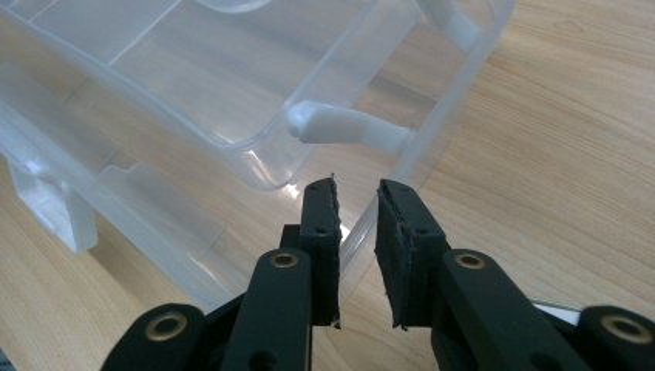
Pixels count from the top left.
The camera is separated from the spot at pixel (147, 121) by 0.276 metres.
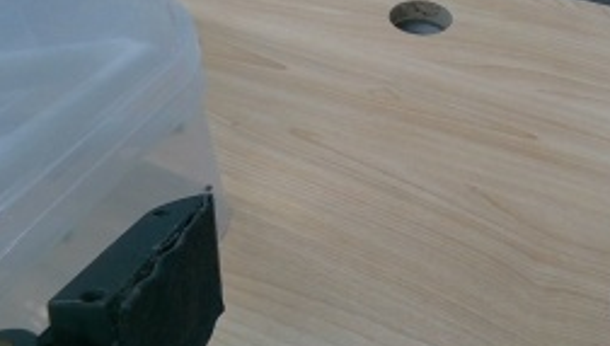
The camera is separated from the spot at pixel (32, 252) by 0.167 metres.
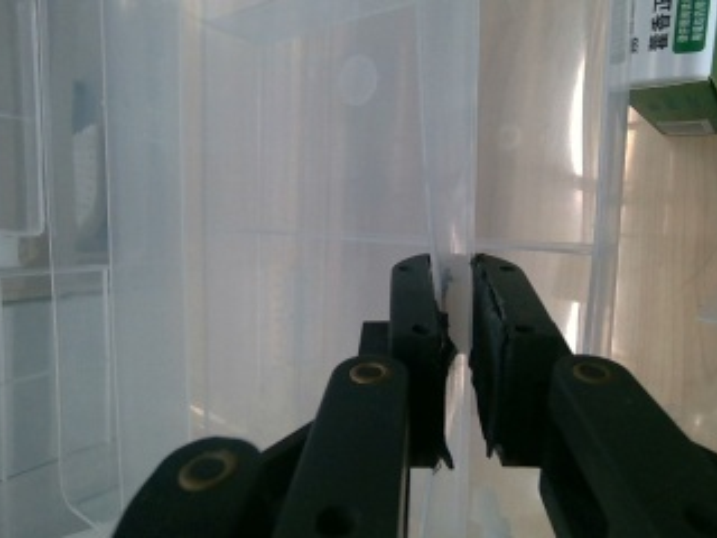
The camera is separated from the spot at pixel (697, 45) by 0.131 metres.
